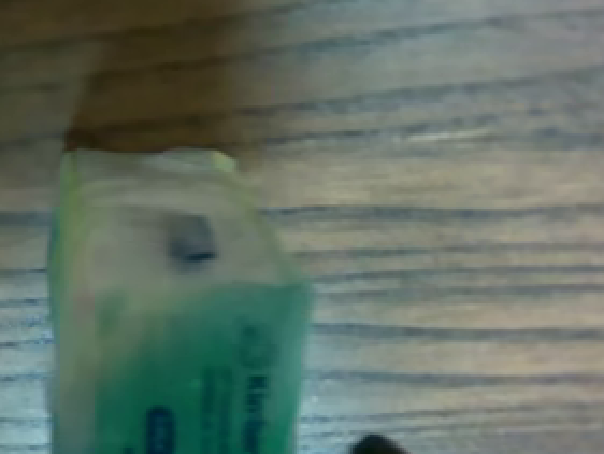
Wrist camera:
Question: Depth to the surface at 48,181, please. [inches] Tell me briefly.
Answer: 4.2in from the camera.

Question: Could you check which is nearer to the camera, the box at 175,364 or the surface at 390,125? Tell me briefly.
Answer: Should be the box at 175,364.

Question: the depth at the surface at 237,106? [inches] Tell me briefly.
Answer: About 4.3in from the camera.

Question: Check whether the surface at 138,313 lies at a greater depth than the surface at 411,278. Write 1 for yes and 0 for no.
Answer: 0

